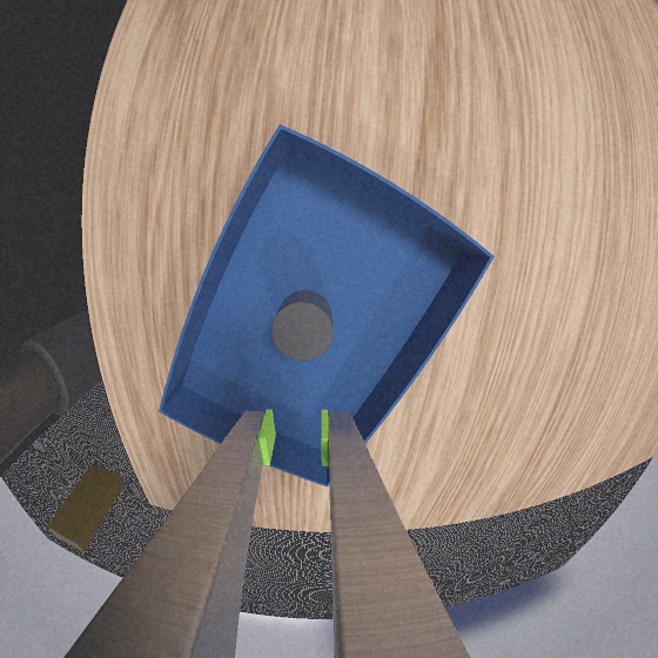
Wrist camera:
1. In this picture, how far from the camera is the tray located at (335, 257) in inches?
7.5 in.
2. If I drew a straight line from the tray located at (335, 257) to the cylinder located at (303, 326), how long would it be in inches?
2.1 in.
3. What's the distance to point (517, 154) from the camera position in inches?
6.5 in.
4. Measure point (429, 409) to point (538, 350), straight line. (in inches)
4.6 in.
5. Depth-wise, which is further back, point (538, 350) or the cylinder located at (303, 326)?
Point (538, 350).
